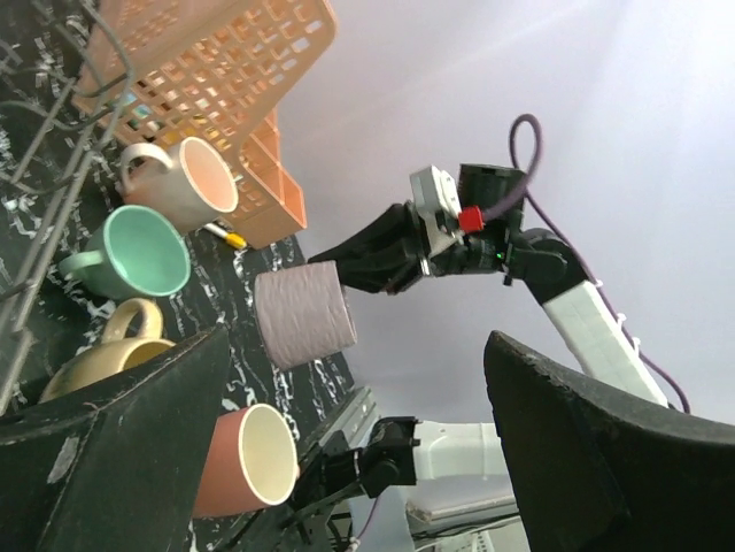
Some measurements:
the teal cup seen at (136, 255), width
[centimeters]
Around 9.2 centimeters.

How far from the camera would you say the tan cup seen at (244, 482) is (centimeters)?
Around 33.7 centimeters.

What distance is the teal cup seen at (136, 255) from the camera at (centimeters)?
Around 43.1 centimeters.

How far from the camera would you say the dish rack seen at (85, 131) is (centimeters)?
Around 37.6 centimeters.

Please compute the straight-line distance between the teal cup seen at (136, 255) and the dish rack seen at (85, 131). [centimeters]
Around 11.7 centimeters.

